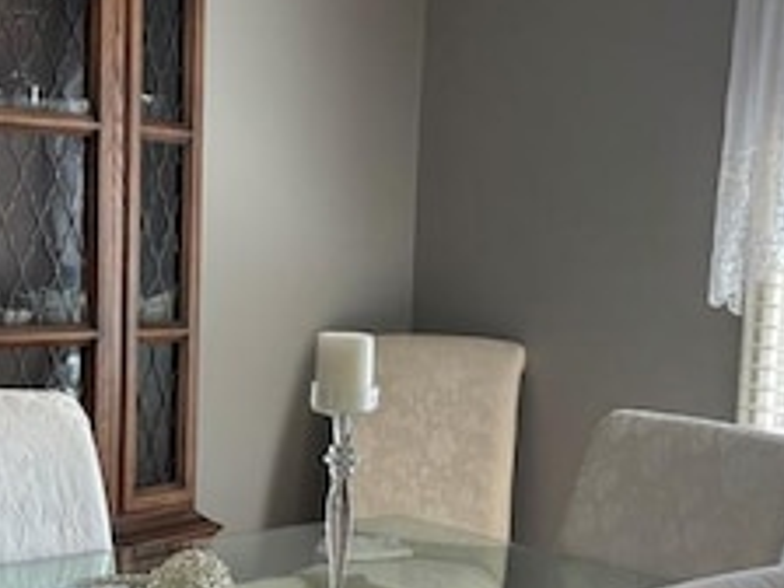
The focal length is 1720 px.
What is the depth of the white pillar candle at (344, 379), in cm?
227.3
